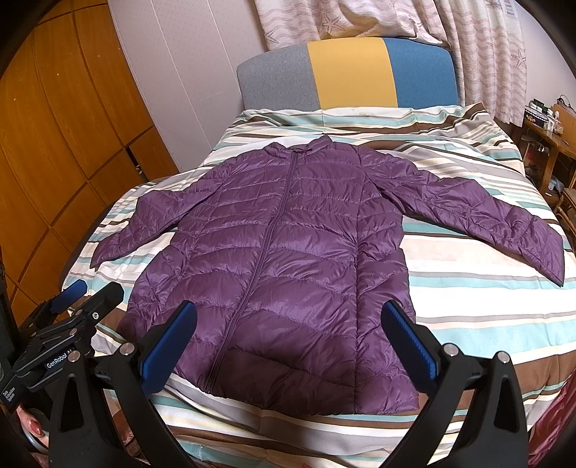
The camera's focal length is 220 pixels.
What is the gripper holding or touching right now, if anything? Nothing that can be seen.
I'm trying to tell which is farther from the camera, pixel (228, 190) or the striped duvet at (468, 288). pixel (228, 190)
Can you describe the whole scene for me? A purple quilted jacket is spread out on a bed with its sleeves stretched to both sides. The bed has striped bedding and a headboard in grey, yellow and blue, with wooden panels to the left and a small wooden desk or table to the right. Black gripper parts with blue pads show in the foreground.
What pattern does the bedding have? Stripes.
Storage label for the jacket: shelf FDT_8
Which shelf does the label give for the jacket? Shelf FDT_8.
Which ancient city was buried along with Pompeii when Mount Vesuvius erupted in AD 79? Herculaneum was also buried by that eruption.
